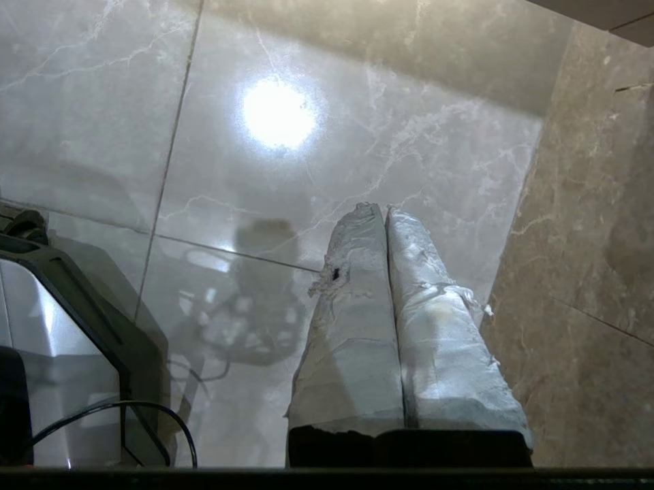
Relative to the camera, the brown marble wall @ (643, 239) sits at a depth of 47.8 centimetres.
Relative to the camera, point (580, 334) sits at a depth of 54.4 centimetres.
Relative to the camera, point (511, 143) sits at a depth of 74.6 centimetres.
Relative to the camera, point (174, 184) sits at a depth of 69.2 centimetres.
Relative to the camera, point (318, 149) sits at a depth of 71.2 centimetres.
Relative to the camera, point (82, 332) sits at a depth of 46.8 centimetres.
